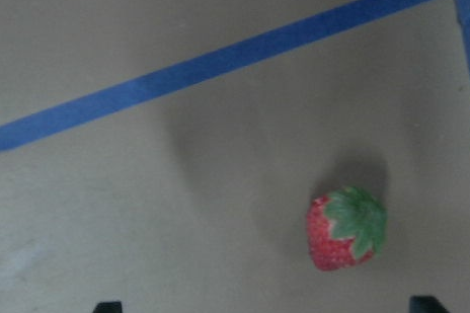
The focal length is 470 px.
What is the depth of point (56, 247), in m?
0.198
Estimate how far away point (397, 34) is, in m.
0.196
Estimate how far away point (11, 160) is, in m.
0.188
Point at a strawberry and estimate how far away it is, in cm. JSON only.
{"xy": [345, 219], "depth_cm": 18.1}
